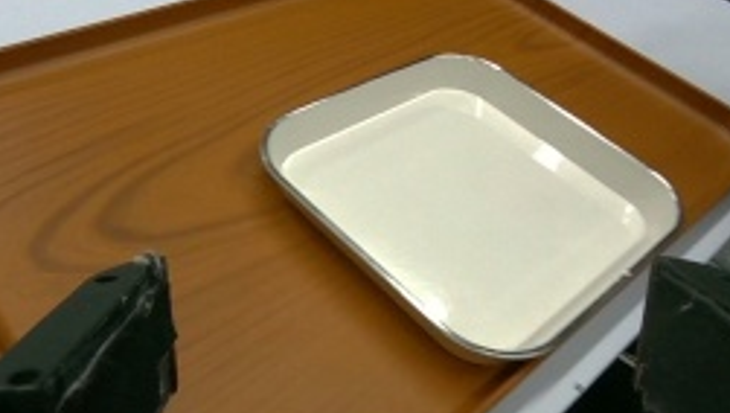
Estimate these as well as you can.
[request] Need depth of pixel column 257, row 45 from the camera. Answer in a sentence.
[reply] That's 359mm.
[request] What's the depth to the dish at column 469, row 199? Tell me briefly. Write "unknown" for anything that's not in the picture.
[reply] Close to 298mm.
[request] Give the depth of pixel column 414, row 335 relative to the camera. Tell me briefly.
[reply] About 239mm.
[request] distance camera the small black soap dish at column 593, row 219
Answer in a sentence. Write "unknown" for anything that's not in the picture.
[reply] unknown
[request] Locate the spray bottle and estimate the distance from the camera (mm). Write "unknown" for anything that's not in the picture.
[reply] unknown
